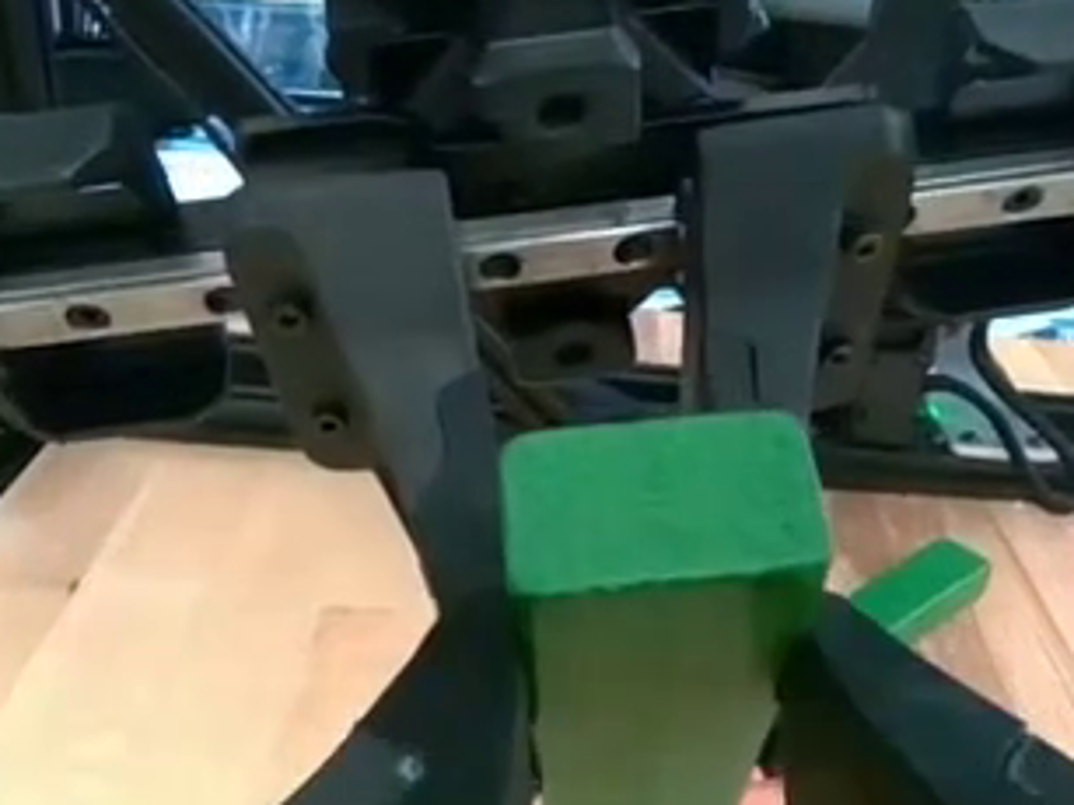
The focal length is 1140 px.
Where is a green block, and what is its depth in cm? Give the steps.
Pixel: (659, 512)
Edges: (530, 645), (817, 601)
Span in pixels = √((817 - 530)² + (645 - 601)²) = 290 px
Real span ≈ 2.3 cm
Distance = focal length · real span / span in pixels = 1140 · 2.3 / 290 = 9.0 cm
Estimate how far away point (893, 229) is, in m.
0.16
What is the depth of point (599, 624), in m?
0.09
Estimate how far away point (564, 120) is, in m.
0.16
